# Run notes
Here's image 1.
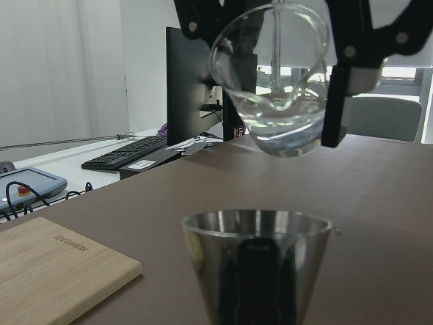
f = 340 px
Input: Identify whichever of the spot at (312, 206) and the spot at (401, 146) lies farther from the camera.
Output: The spot at (401, 146) is more distant.
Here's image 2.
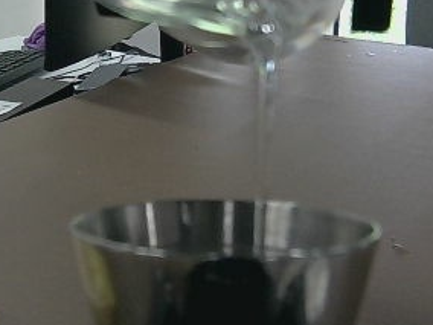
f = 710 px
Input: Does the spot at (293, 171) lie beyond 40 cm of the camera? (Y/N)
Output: Y.
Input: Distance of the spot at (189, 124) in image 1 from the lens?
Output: Roughly 104.4 cm from the viewpoint.
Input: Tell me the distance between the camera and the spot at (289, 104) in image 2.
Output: The camera is 93.7 cm from the spot at (289, 104) in image 2.
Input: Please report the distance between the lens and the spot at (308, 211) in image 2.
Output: Roughly 12.4 cm.
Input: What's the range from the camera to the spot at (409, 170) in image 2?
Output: Estimated at 74.3 cm.
